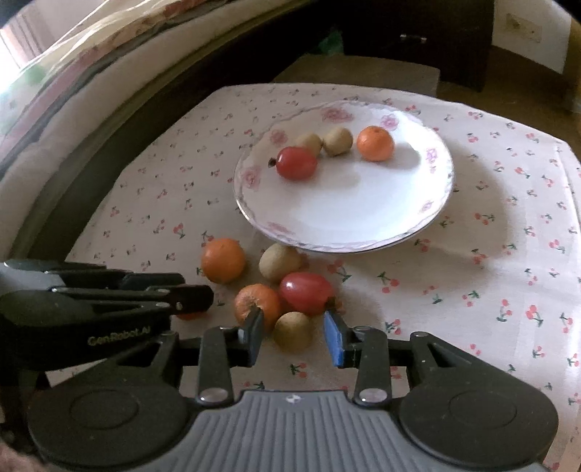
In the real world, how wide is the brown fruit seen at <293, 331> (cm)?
2.6 centimeters

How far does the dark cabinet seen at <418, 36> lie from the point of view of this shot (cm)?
62.7 centimeters

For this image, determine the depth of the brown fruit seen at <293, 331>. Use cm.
16.0 centimeters

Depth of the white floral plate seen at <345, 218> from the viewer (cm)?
21.2 centimeters

